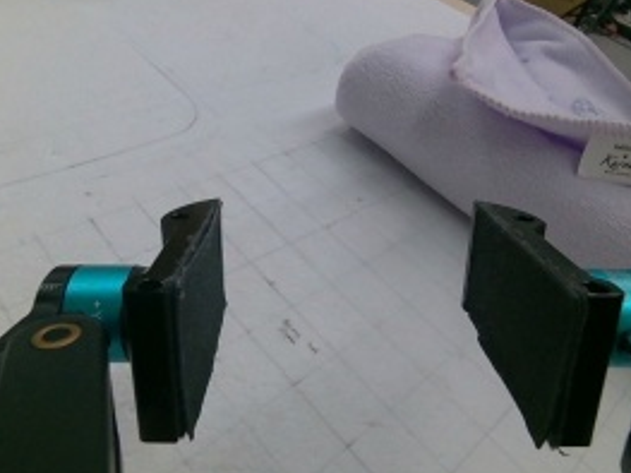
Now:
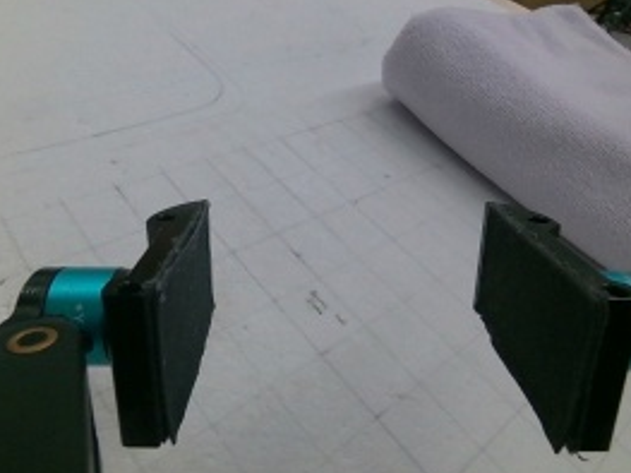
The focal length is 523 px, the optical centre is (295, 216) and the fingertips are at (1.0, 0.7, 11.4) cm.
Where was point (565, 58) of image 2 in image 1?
[539, 65]
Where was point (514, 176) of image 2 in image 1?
[481, 195]
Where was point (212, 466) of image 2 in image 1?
out of view
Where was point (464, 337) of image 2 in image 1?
[433, 361]
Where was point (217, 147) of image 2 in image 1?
[191, 175]
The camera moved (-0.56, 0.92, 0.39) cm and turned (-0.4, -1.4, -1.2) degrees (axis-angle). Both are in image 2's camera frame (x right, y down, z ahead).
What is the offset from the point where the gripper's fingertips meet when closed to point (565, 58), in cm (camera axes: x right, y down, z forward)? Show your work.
In image 1: (539, 65)
Lens distortion: small
Corrected for the turn = (539, 65) rotated by (0.4, 1.4, 1.2) degrees = (558, 65)
Shift in x = 558 − 565 = -7 px, too small to triangulate
Depth ≈ 27.0 cm
Right of the camera = (x − centre x) × depth / focal length = (565 − 295) × 27.0 / 523 = 13.9 cm
Down from the camera = (y − centre y) × depth / focal length = (58 − 216) × 27.0 / 523 = -8.2 cm
Offset = (right, down, depth) − fingertips = (13.9, -8.2, 27.0) − (1.0, 0.7, 11.4) = (12.9, -8.9, 15.6) cm
Between the fingers? no
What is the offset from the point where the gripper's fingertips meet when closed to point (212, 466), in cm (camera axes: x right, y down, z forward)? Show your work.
In image 1: out of view, so can't triangulate
Depth ≈ 12.7 cm
Right of the camera = (x − centre x) × depth / focal length = (212 − 295) × 12.7 / 523 = -2.0 cm
Down from the camera = (y − centre y) × depth / focal length = (466 − 216) × 12.7 / 523 = 6.1 cm
Offset = (right, down, depth) − fingertips = (-2.0, 6.1, 12.7) − (1.0, 0.7, 11.4) = (-3.0, 5.4, 1.3) cm
Between the fingers? no
